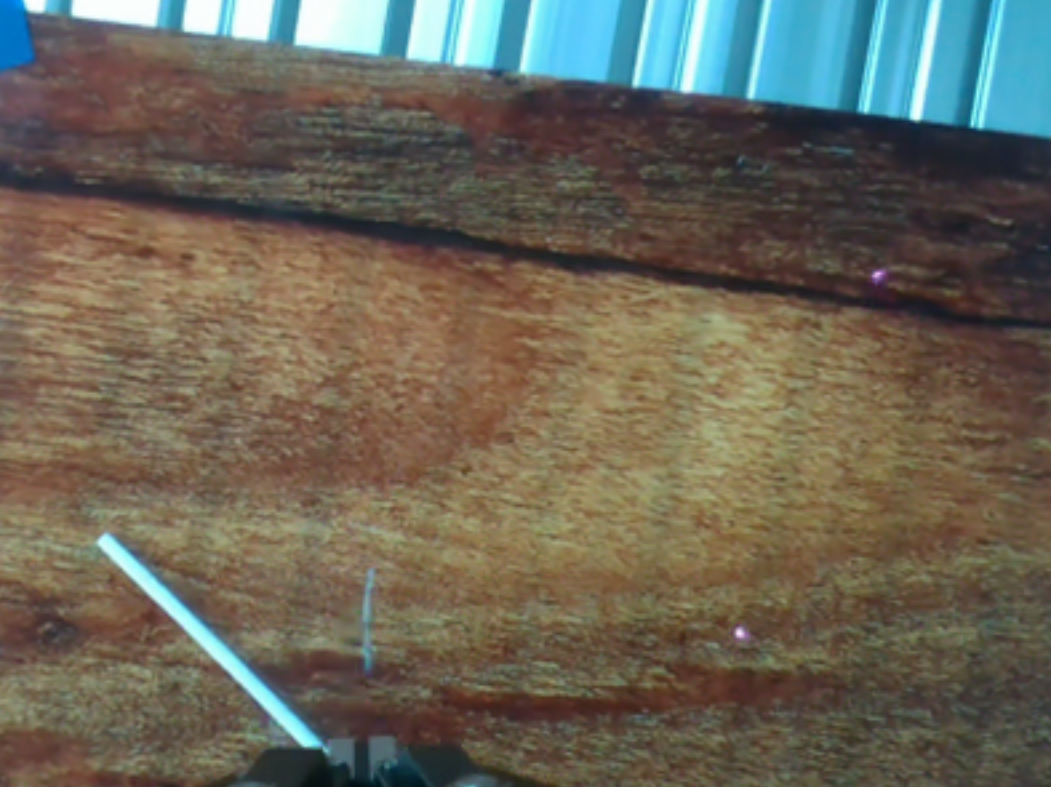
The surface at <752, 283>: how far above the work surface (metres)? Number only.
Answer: 0.000
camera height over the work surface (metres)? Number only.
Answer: 0.424
